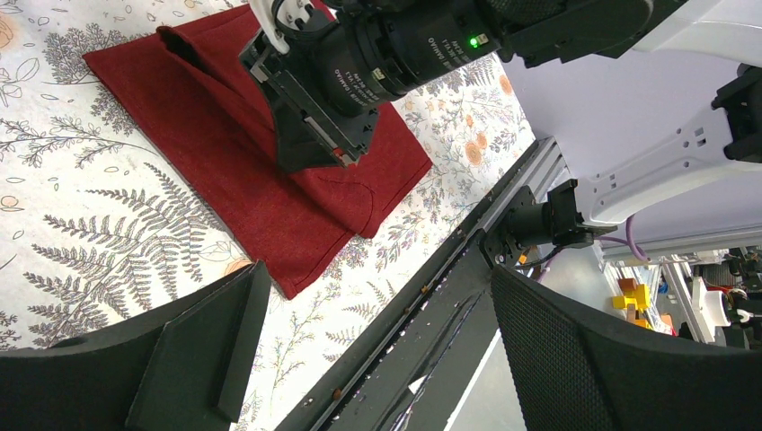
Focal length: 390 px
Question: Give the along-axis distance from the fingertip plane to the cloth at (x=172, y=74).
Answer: 21.4 cm

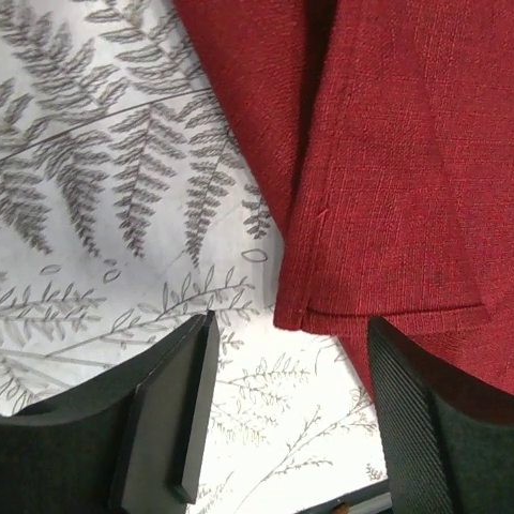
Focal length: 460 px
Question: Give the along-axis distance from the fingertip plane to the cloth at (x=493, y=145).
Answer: 7.0 cm

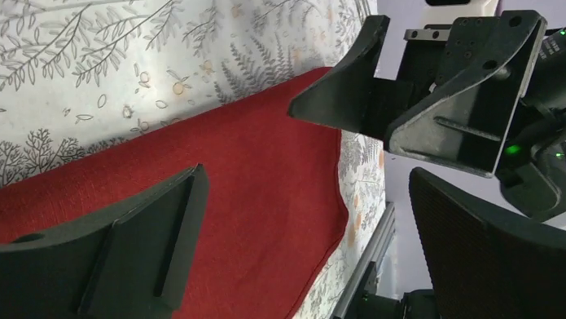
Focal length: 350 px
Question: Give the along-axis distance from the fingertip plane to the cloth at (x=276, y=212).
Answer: 7.2 cm

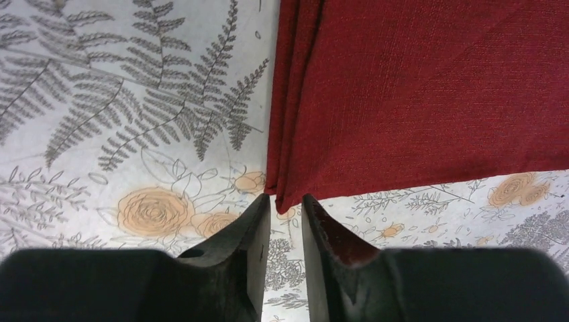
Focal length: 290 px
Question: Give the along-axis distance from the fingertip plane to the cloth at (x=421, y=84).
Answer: 4.7 cm

